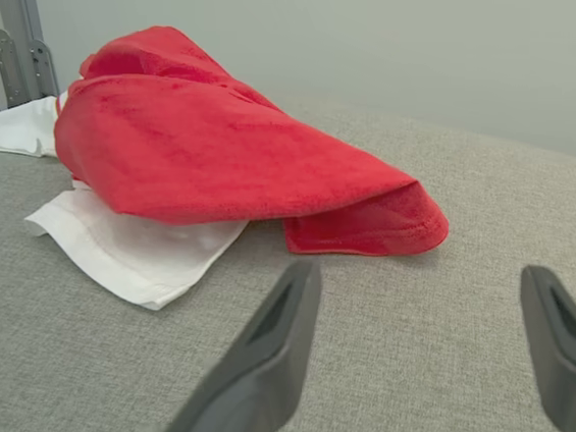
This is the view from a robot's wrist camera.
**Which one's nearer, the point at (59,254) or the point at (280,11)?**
The point at (59,254), it seems.

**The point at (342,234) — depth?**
Estimated at 10.9 inches.

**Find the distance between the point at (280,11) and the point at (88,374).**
Around 25.3 inches.

